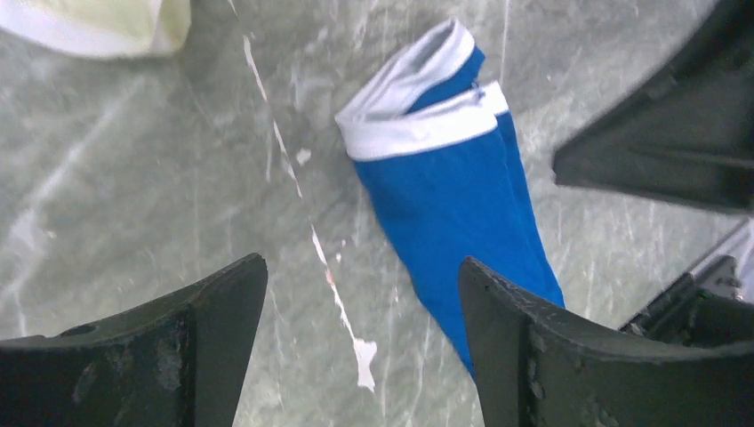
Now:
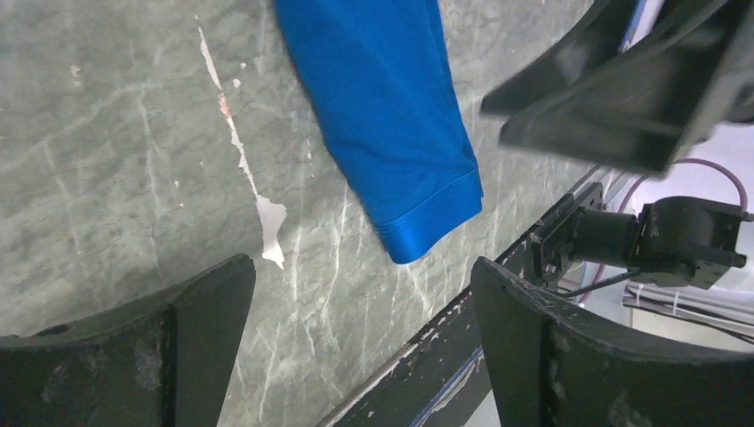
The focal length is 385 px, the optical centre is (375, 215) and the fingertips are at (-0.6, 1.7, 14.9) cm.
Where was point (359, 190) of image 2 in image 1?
[439, 317]
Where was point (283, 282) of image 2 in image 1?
[374, 402]
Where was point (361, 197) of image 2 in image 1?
[441, 323]
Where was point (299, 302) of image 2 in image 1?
[387, 417]
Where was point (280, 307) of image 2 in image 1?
[371, 422]
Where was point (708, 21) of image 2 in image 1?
out of view
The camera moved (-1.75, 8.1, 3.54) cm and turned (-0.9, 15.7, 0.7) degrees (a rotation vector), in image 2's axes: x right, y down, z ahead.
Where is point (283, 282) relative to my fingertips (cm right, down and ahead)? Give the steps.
Match in image 1: (374, 402)
Lens distortion: small
Without the rotation = (374, 402) rotated by (0.9, -15.7, -0.7) degrees = (269, 402)
Parallax in y = 402 − 282 = 120 px
Pixels from centre = 402 − 215 = 187 px
Depth = (focal length × move down − pixels from centre × move ahead) / parallax = (385 × 8.1 − 187 × 3.54) / 120 = (3118.5 − 661.98) / 120 = 2456.52 / 120 = 20.5 cm
Right of the camera = (x − centre x) × depth / focal length = (283 − 375) × 20.5 / 385 = -4.9 cm
Down from the camera = (y − centre y) × depth / focal length = (282 − 215) × 20.5 / 385 = 3.6 cm
Offset = (right, down, depth) − fingertips = (-4.9, 3.6, 20.5) − (-0.6, 1.7, 14.9) = (-4.3, 1.9, 5.6) cm
Between the fingers? no
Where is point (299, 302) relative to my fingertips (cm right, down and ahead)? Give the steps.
Match in image 1: (387, 417)
Lens distortion: small
Without the rotation = (387, 417) rotated by (0.9, -15.7, -0.7) degrees = (282, 415)
Parallax in y = 415 − 302 = 113 px
Pixels from centre = 415 − 215 = 200 px
Depth = (focal length × move down − pixels from centre × move ahead) / parallax = (385 × 8.1 − 200 × 3.54) / 113 = (3118.5 − 708) / 113 = 2410.5 / 113 = 21.3 cm
Right of the camera = (x − centre x) × depth / focal length = (299 − 375) × 21.3 / 385 = -4.2 cm
Down from the camera = (y − centre y) × depth / focal length = (302 − 215) × 21.3 / 385 = 4.8 cm
Offset = (right, down, depth) − fingertips = (-4.2, 4.8, 21.3) − (-0.6, 1.7, 14.9) = (-3.6, 3.1, 6.4) cm
Between the fingers? no
